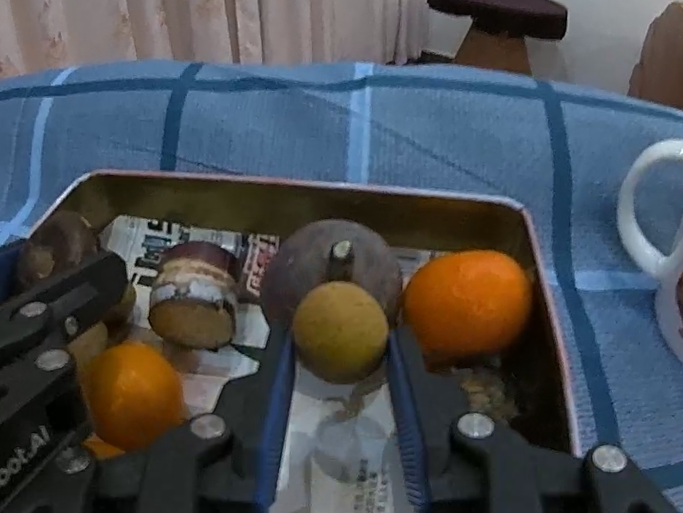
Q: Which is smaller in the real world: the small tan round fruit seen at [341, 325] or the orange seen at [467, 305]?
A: small tan round fruit
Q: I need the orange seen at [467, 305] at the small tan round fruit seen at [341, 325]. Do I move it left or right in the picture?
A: left
